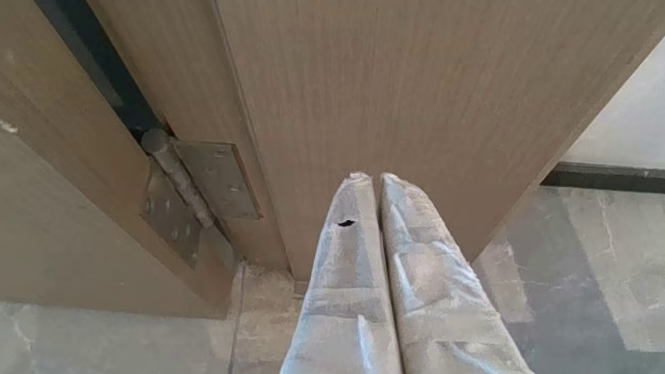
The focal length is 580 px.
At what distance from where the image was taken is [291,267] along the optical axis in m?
0.656

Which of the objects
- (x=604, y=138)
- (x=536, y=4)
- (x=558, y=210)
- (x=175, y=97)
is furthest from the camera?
(x=558, y=210)

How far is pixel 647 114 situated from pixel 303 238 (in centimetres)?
36.8

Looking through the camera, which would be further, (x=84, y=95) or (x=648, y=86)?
(x=648, y=86)

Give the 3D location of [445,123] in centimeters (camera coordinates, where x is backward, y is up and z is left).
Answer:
(-31.4, 3.4, -6.0)

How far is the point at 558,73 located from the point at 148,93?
220 millimetres

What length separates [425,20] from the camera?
23.8 centimetres

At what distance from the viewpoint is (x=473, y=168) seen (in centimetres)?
36.5

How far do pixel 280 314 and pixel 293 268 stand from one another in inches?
2.57

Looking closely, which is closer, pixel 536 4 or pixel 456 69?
pixel 536 4

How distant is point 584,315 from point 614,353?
5.3 centimetres

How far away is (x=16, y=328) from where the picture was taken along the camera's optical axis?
64.5 cm

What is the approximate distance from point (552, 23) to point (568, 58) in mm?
26

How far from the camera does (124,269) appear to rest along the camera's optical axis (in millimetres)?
443

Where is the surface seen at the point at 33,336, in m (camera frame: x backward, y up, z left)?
(-0.642, -0.169, 0.338)

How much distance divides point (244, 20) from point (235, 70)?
4.0cm

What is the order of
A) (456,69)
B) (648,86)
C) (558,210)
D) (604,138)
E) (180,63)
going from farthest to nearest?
(558,210) > (604,138) > (648,86) > (180,63) > (456,69)

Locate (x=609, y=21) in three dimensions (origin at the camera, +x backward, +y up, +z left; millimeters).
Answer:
(-229, 64, -107)

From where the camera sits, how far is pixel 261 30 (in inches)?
9.99

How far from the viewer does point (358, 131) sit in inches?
13.04

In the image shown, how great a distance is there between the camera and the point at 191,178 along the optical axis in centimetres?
45.0

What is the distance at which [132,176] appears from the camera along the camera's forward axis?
1.174 feet
